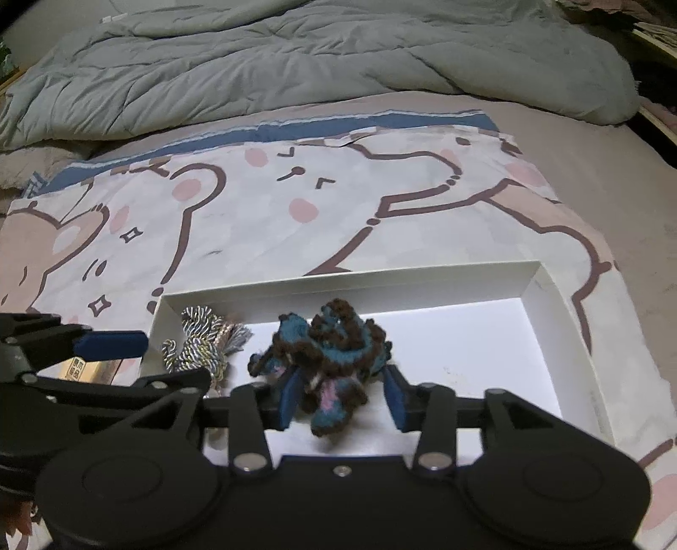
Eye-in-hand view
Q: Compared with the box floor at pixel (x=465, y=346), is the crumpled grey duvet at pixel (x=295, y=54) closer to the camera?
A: no
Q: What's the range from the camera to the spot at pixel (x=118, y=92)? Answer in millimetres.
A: 414 millimetres
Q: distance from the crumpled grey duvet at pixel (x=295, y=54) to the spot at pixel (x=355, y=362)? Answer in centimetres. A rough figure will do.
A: 62 centimetres
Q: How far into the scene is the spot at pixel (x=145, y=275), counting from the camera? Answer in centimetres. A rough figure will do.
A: 28 centimetres
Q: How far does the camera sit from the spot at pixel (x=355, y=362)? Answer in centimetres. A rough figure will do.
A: 13 centimetres
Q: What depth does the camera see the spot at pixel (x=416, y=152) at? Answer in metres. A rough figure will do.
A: 0.39 metres
